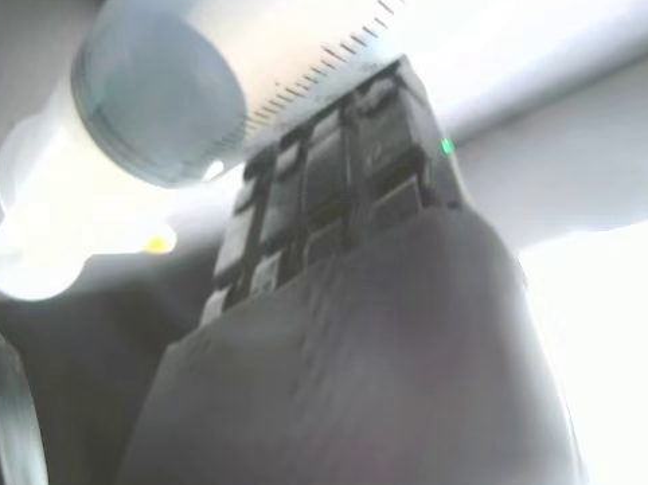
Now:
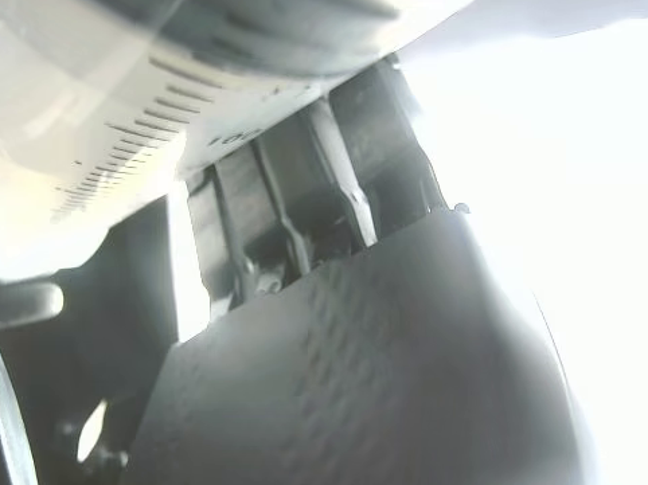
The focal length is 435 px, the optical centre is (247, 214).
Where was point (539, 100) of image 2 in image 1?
[606, 286]
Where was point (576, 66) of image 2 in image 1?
[631, 251]
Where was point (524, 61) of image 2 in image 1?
[576, 251]
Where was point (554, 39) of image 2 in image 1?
[598, 229]
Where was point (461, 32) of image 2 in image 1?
[503, 230]
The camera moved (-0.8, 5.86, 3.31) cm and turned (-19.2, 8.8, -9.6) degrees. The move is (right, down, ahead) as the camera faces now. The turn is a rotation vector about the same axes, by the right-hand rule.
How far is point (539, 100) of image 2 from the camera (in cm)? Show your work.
Match in image 1: (606, 286)
Lens distortion: small
Corrected for the turn = (606, 286) rotated by (19.2, -8.8, 9.6) degrees = (498, 187)
Shift in y = 187 - 100 = 87 px
Pixels from centre = 187 - 214 = -27 px
Depth = (focal length * move down - pixels from centre * move ahead) / shift = (435 * 5.86 - (-27) * 3.31) / 87 = (2549.1 - (-89.37)) / 87 = 2638.47 / 87 = 30.3 cm
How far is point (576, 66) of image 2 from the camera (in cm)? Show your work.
Match in image 1: (631, 251)
Lens distortion: small
Corrected for the turn = (631, 251) rotated by (19.2, -8.8, 9.6) degrees = (529, 160)
Shift in y = 160 - 66 = 94 px
Pixels from centre = 160 - 214 = -54 px
Depth = (focal length * move down - pixels from centre * move ahead) / shift = (435 * 5.86 - (-54) * 3.31) / 94 = (2549.1 - (-178.74)) / 94 = 2727.84 / 94 = 29.0 cm
